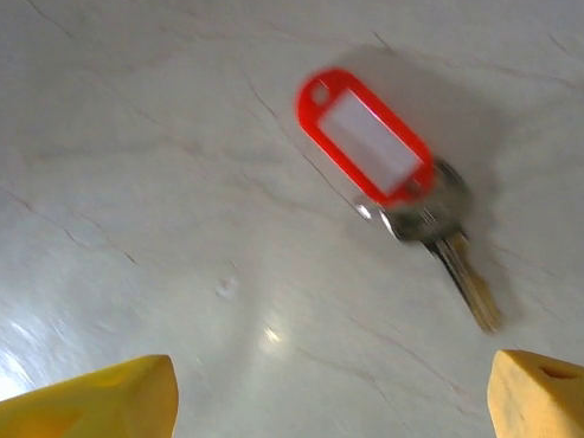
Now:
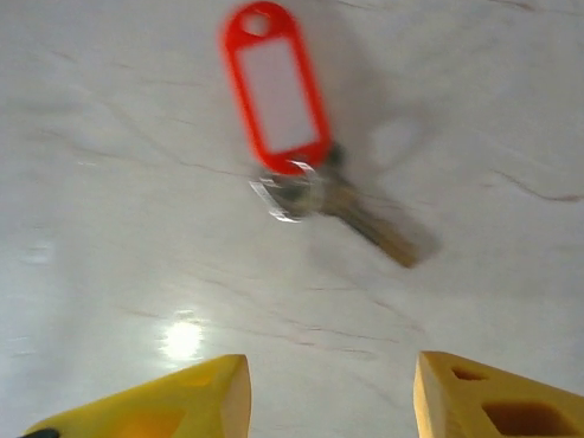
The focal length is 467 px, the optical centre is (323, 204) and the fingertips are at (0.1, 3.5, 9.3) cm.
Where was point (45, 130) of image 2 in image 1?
[247, 178]
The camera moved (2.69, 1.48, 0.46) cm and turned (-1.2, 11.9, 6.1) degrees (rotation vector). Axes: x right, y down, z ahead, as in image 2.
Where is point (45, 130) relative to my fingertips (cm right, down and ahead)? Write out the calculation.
Match in image 1: (247, 178)
Lens distortion: small
Corrected for the turn = (247, 178) rotated by (1.2, -11.9, -6.1) degrees = (139, 180)
Parallax in x = 139 - 45 = 94 px
Pixels from centre = 139 - 323 = -184 px
Depth = (focal length * move right - pixels from centre * move ahead) / parallax = (467 * 2.69 - (-184) * 0.46) / 94 = (1256.23 - (-84.64)) / 94 = 1340.87 / 94 = 14.3 cm
Right of the camera = (x - centre x) * depth / focal length = (45 - 323) * 14.3 / 467 = -8.5 cm
Down from the camera = (y - centre y) * depth / focal length = (130 - 204) * 14.3 / 467 = -2.3 cm
Offset = (right, down, depth) - fingertips = (-8.5, -2.3, 14.3) - (0.1, 3.5, 9.3) = (-8.6, -5.8, 5.0) cm
Would the fingertips close on that exact spot? no
